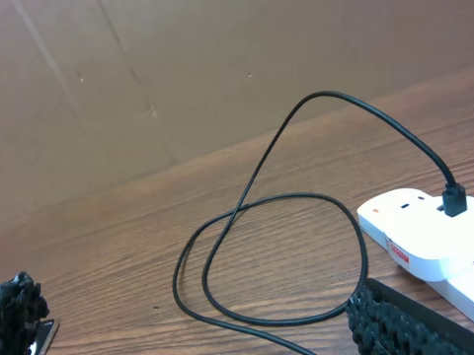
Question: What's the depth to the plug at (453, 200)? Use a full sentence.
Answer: The range from the camera to the plug at (453, 200) is 0.219 meters.

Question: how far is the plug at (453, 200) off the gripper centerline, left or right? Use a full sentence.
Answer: The lateral move that lines the hand up with the plug at (453, 200) is 0.174 meters right.

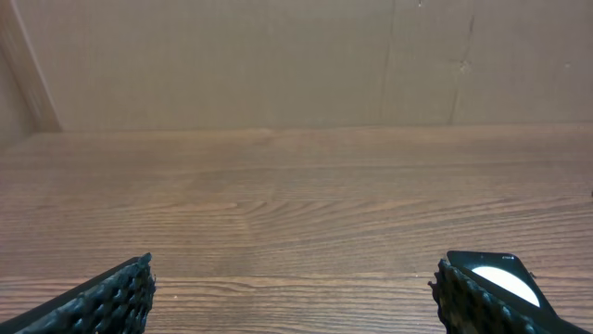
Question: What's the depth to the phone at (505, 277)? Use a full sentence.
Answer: The range from the camera to the phone at (505, 277) is 0.282 meters.

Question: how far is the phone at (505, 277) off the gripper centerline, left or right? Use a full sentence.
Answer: The lateral move that lines the hand up with the phone at (505, 277) is 0.198 meters right.

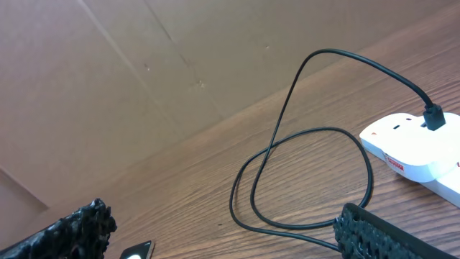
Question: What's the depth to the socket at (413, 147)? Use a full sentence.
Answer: The range from the camera to the socket at (413, 147) is 0.213 meters.

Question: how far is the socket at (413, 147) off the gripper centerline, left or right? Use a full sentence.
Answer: The lateral move that lines the hand up with the socket at (413, 147) is 0.170 meters right.

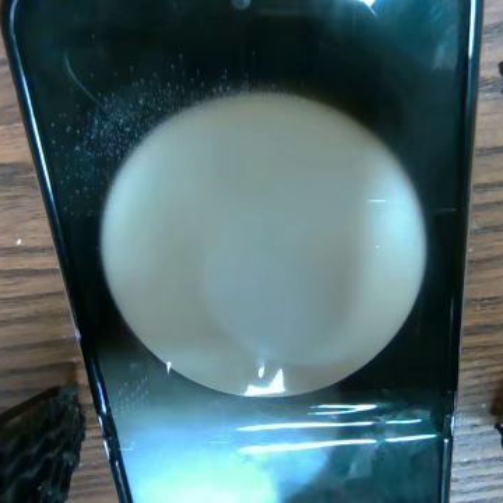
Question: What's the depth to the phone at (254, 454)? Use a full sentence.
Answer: The range from the camera to the phone at (254, 454) is 0.096 meters.

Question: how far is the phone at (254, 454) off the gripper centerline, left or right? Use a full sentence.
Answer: The lateral move that lines the hand up with the phone at (254, 454) is 0.008 meters left.

